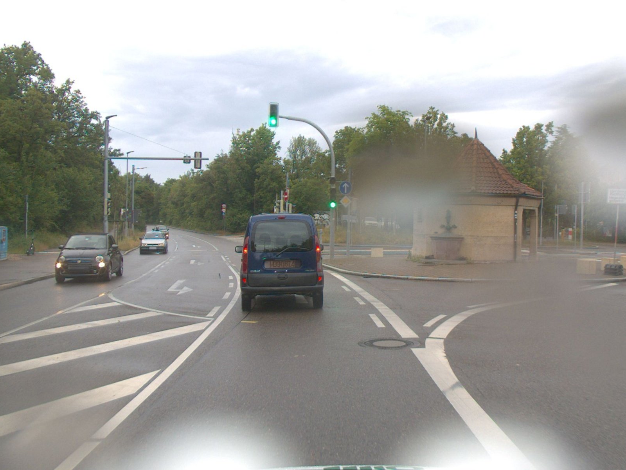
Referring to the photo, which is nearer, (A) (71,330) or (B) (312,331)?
(B) (312,331)

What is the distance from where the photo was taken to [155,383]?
6551mm

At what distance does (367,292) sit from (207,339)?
6.85 metres

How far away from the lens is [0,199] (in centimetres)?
3996

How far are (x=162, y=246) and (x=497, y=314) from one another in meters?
33.3

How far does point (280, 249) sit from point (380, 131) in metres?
45.7

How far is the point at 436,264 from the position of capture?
2319 centimetres

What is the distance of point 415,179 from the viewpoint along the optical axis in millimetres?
53432

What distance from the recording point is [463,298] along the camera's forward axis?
1420 cm

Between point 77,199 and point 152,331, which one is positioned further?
point 77,199

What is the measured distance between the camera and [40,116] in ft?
205

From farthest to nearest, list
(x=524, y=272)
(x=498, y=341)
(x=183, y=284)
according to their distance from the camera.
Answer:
(x=524, y=272) → (x=183, y=284) → (x=498, y=341)

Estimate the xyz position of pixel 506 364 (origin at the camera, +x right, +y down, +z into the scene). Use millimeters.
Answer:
(2288, 1457, 7402)

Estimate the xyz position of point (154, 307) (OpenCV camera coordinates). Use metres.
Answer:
(-3.26, 1.42, 13.20)

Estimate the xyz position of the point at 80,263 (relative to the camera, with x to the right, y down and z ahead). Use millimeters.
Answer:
(-7406, 874, 20520)

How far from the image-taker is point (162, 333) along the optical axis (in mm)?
9834

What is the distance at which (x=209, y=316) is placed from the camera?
1179 centimetres

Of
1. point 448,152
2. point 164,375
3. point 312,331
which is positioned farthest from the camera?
point 448,152

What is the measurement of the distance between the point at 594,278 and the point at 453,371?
14.2 m

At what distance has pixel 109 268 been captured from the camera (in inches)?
815

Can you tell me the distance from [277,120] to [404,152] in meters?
29.7

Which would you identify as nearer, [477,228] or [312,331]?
[312,331]

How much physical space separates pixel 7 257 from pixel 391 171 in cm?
3484
